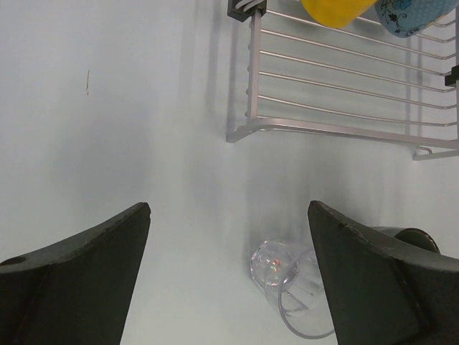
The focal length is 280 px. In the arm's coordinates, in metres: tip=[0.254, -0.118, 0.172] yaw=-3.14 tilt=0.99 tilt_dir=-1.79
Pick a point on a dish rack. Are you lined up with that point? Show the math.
Dish rack: at (431, 143)
Going straight down, the gripper lands at: (181, 201)
Error right in the image: about 0.267 m
Error up in the image: about 0.063 m
Image right, in the arm's axes = (cos(yaw), sin(yaw)) = (cos(-3.14), sin(-3.14)) = (-1.000, -0.002)
Image up, in the arm's axes = (-sin(yaw), cos(yaw)) = (0.002, -1.000)
Move = error right * image right + error up * image up = 0.267 * (-1.000, -0.002) + 0.063 * (0.002, -1.000) = (-0.267, -0.064) m
Target = tip + move = (0.254, -0.118) + (-0.267, -0.064) = (-0.013, -0.182) m
Length of the move = sqrt((-0.267)^2 + (-0.064)^2) = 0.275 m
Lined up (within 0.02 m)? 0.275 >= 0.02, so no
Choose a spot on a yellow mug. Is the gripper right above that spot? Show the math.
Yellow mug: at (333, 14)
Going straight down, the gripper lands at: (181, 201)
Error right in the image: about 0.152 m
Error up in the image: about 0.202 m
Image right, in the arm's axes = (cos(yaw), sin(yaw)) = (cos(-3.14), sin(-3.14)) = (-1.000, -0.002)
Image up, in the arm's axes = (-sin(yaw), cos(yaw)) = (0.002, -1.000)
Move = error right * image right + error up * image up = 0.152 * (-1.000, -0.002) + 0.202 * (0.002, -1.000) = (-0.152, -0.202) m
Target = tip + move = (0.254, -0.118) + (-0.152, -0.202) = (0.102, -0.320) m
Length of the move = sqrt((-0.152)^2 + (-0.202)^2) = 0.253 m
Lined up (within 0.02 m)? 0.253 >= 0.02, so no
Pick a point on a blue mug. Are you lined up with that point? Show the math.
Blue mug: at (405, 18)
Going straight down, the gripper lands at: (181, 201)
Error right in the image: about 0.251 m
Error up in the image: about 0.214 m
Image right, in the arm's axes = (cos(yaw), sin(yaw)) = (cos(-3.14), sin(-3.14)) = (-1.000, -0.002)
Image up, in the arm's axes = (-sin(yaw), cos(yaw)) = (0.002, -1.000)
Move = error right * image right + error up * image up = 0.251 * (-1.000, -0.002) + 0.214 * (0.002, -1.000) = (-0.251, -0.215) m
Target = tip + move = (0.254, -0.118) + (-0.251, -0.215) = (0.003, -0.333) m
Length of the move = sqrt((-0.251)^2 + (-0.215)^2) = 0.330 m
Lined up (within 0.02 m)? 0.330 >= 0.02, so no
